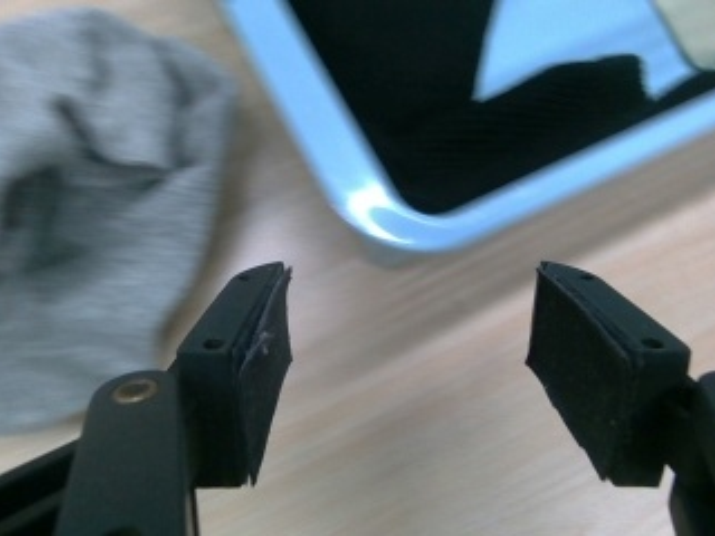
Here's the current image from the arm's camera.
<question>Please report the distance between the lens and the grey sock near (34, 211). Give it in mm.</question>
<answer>160 mm</answer>
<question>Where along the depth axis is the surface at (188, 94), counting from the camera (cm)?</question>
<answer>17.0 cm</answer>
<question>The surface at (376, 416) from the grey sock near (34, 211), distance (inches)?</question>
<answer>5.2 in</answer>
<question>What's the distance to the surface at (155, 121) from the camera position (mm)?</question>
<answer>159 mm</answer>
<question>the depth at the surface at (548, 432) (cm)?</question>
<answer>17.2 cm</answer>
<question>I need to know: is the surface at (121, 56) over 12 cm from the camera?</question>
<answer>yep</answer>
